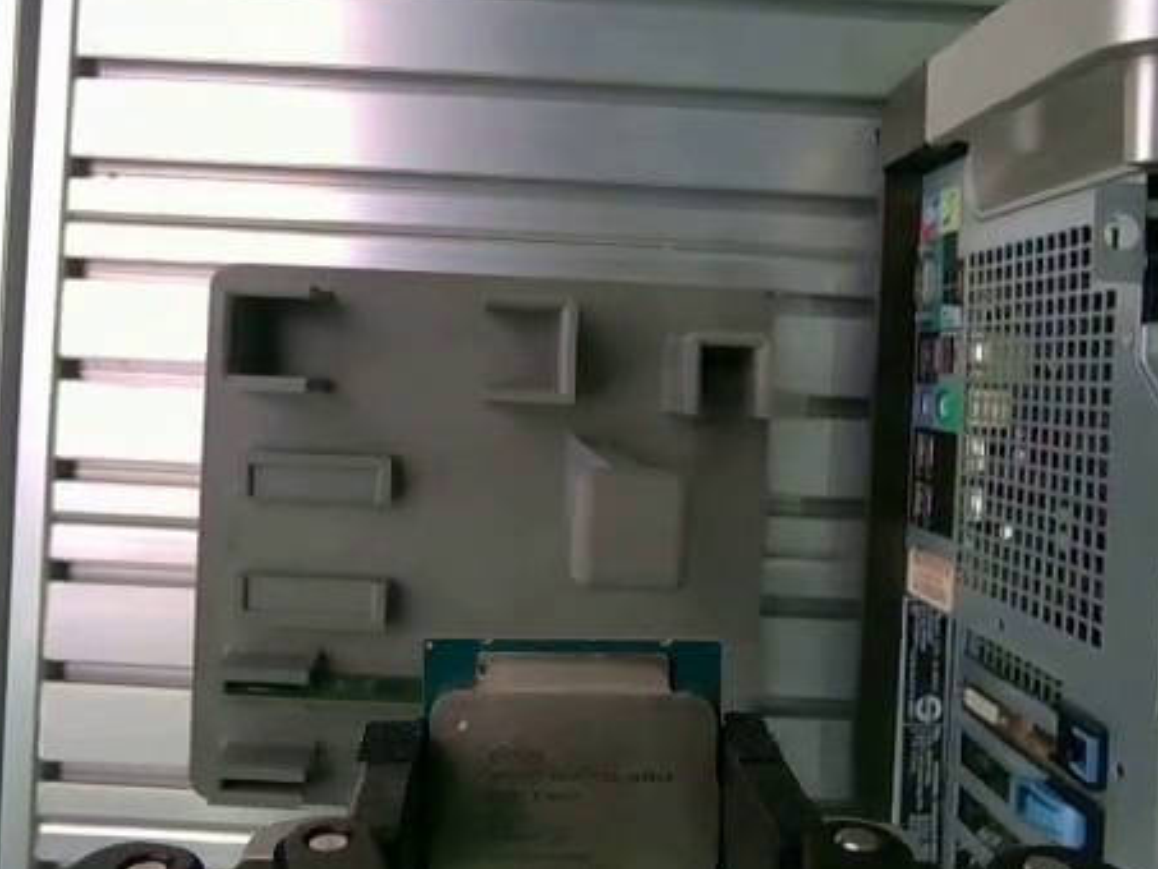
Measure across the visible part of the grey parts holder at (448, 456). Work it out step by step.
Real span ≈ 21.8 cm
Opposite edges: (199, 532), (761, 554)
Span in pixels = √((761 - 199)² + (554 - 532)²) = 562 px
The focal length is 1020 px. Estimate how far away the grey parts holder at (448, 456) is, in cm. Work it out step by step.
Distance = focal length · real span / span in pixels = 1020 · 21.8 / 562 = 39.6 cm
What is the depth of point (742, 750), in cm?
14.2
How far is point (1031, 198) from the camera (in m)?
0.302
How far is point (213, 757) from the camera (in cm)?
39.1
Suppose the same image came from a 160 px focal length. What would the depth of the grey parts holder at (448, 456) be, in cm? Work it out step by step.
Distance = focal length · real span / span in pixels = 160 · 21.8 / 562 = 6.2 cm
